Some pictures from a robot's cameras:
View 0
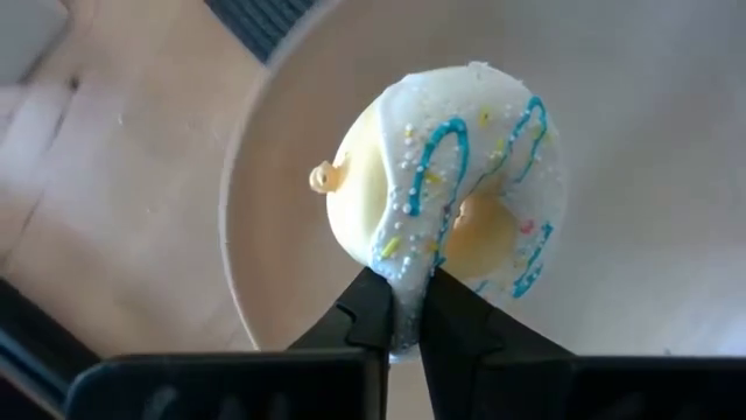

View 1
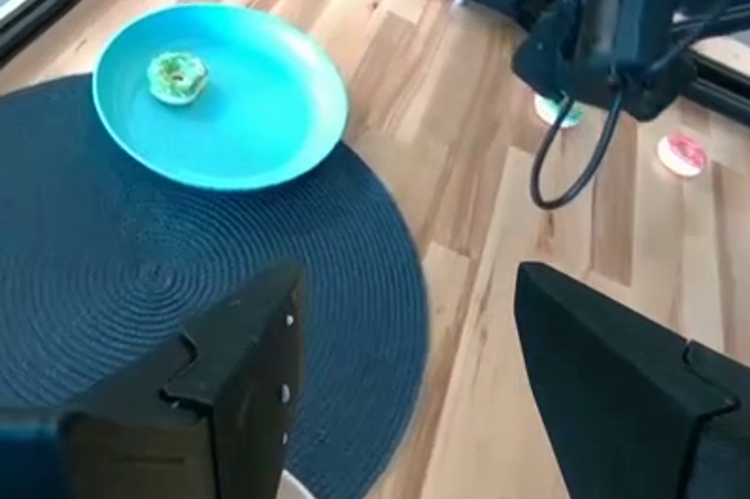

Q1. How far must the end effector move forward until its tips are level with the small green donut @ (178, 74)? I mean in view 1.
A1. About 41.4 centimeters.

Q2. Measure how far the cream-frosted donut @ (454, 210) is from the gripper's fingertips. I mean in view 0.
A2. About 2.8 centimeters.

